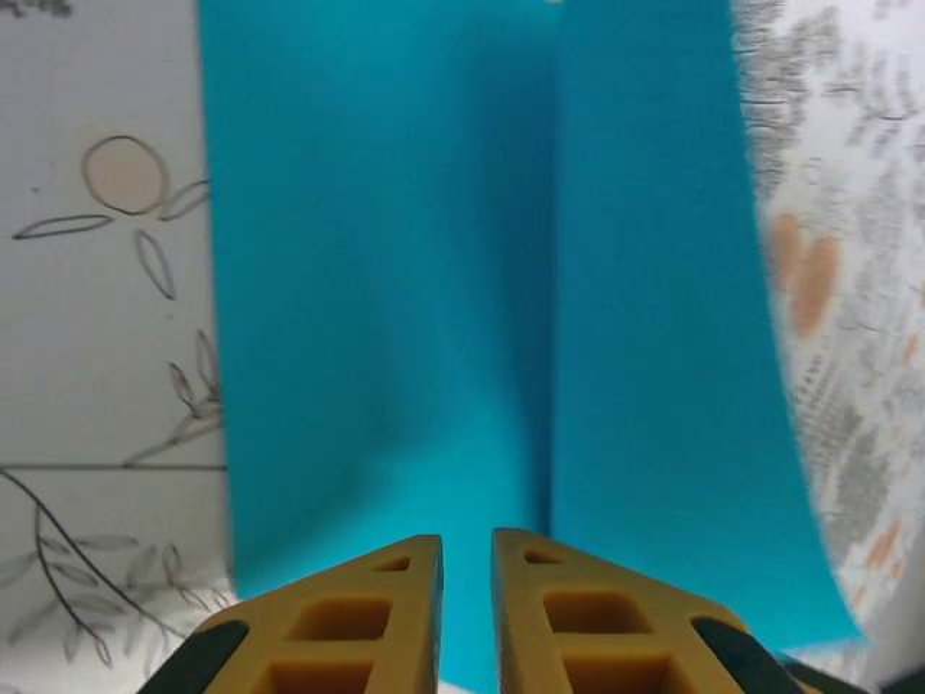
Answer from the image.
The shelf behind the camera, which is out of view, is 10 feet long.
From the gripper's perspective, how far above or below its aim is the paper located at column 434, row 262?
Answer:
4.2 centimeters up
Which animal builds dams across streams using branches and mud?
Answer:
The beaver builds dams from branches and mud.
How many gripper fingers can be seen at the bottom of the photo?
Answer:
Two
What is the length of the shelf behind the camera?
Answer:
10 feet
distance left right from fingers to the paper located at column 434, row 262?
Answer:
0.6 centimeters left
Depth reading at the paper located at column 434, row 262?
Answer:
10.1 centimeters
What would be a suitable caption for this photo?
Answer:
A gripper reaches towards a folded sheet lying on a surface decorated with leaf drawings.
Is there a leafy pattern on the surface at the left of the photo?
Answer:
Yes, leaves and stems are drawn on the surface there.
